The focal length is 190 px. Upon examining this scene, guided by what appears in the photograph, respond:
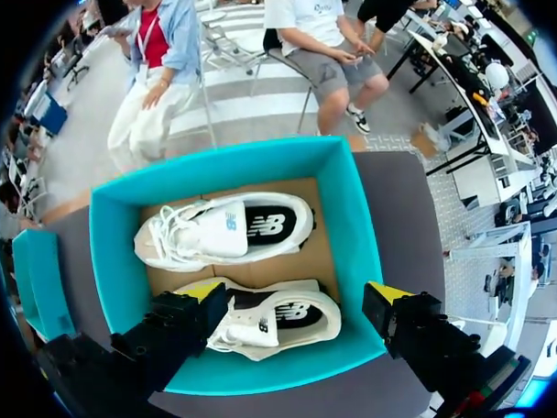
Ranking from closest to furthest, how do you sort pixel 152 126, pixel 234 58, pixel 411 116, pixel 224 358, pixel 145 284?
pixel 224 358
pixel 145 284
pixel 152 126
pixel 234 58
pixel 411 116

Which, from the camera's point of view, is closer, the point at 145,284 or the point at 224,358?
the point at 224,358

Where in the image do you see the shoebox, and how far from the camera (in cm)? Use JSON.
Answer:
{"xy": [346, 218], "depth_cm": 25.2}

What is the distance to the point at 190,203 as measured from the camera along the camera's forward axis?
1.056 ft

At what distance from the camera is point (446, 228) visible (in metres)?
1.236

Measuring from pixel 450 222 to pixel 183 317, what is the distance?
2.007 metres

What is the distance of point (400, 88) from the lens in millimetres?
1532

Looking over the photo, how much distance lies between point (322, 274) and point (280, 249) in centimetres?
13.0

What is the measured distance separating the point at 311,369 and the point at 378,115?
70.42 inches

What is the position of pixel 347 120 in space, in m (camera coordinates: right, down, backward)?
(0.524, -0.696, -1.323)

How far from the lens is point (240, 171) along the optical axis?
0.270 m

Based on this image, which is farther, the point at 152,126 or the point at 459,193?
the point at 459,193

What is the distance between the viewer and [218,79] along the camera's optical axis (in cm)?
129.7

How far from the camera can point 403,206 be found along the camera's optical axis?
1.222 ft

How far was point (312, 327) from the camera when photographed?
243 millimetres

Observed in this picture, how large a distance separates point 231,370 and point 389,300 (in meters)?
0.264

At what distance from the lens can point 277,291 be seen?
0.241 metres

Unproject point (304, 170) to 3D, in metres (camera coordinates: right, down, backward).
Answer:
(0.042, -0.064, -0.309)
